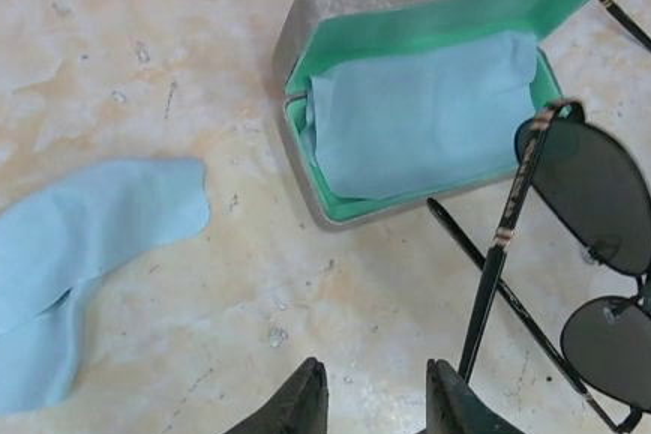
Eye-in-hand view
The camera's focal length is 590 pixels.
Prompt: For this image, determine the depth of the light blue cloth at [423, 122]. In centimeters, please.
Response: 30.6 centimeters.

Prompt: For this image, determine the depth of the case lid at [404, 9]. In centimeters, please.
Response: 22.8 centimeters.

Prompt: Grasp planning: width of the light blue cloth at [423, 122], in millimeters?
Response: 67 millimeters.

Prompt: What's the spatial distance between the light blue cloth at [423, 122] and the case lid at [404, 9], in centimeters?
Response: 8.2 centimeters.

